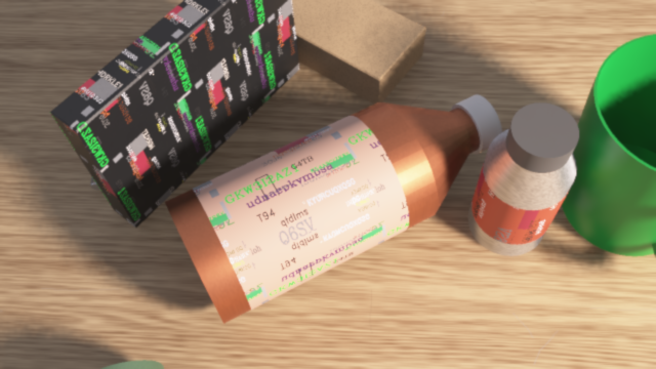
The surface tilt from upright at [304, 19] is 90°.
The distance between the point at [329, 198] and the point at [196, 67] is 10.0 centimetres.
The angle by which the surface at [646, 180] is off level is 88°.
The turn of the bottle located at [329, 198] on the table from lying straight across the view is 28°.
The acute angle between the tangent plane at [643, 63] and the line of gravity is 3°.
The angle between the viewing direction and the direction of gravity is 30°.
